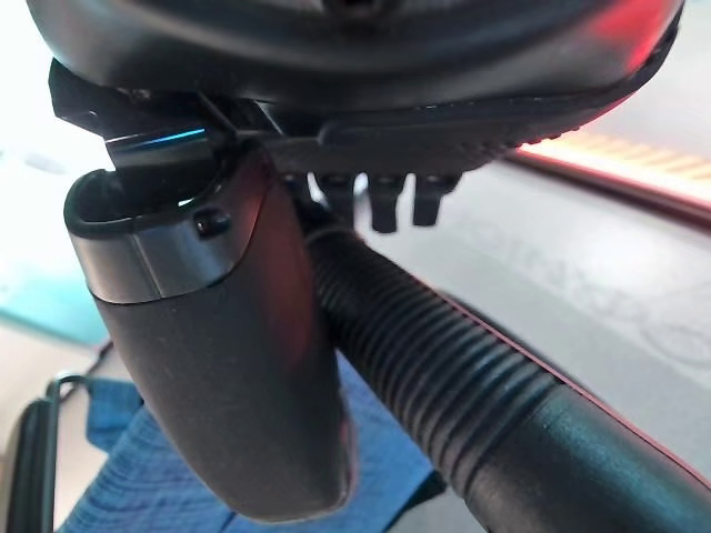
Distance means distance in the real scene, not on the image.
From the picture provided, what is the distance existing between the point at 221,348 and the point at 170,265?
0.016 meters

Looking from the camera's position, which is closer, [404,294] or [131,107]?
[131,107]

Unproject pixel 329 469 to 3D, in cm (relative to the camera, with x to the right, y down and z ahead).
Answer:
(-0.6, 4.4, 7.8)

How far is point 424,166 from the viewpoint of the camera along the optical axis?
0.274 feet

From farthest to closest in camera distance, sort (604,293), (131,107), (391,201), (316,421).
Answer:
(604,293) > (391,201) > (316,421) > (131,107)

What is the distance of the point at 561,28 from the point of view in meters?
0.044

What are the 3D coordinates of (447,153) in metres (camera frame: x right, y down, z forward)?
(0.021, -0.028, 0.075)

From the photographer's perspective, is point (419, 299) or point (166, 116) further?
point (419, 299)

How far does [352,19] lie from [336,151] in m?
0.031

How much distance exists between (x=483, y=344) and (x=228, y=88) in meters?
0.064

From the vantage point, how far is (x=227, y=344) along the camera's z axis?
0.058 meters

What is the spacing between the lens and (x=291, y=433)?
69 millimetres

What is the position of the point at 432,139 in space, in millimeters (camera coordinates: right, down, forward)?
(15, -27, 66)

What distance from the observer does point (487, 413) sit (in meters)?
0.060

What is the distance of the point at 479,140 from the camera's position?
67 mm

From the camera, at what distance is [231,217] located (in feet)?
0.175

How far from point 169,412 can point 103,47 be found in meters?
0.058

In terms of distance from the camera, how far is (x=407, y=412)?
68mm

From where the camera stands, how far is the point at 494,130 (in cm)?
6.2

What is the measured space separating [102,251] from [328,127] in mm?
42

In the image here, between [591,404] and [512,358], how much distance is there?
0.015m

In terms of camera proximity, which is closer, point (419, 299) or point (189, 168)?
point (189, 168)

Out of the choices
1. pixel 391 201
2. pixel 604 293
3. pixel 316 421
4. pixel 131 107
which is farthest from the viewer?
pixel 604 293
